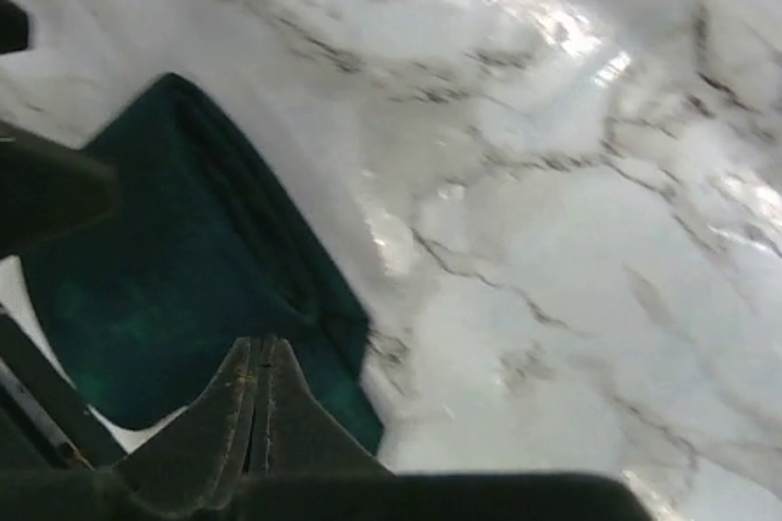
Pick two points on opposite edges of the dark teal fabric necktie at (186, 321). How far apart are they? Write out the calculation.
Real size ≈ 8.9 cm
Edge pixels: (81, 393), (314, 234)
Apparent size = √((314 - 81)² + (393 - 234)²) = 282 px
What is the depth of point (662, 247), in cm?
19.4
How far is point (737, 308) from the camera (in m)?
0.189
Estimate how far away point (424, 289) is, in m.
0.222
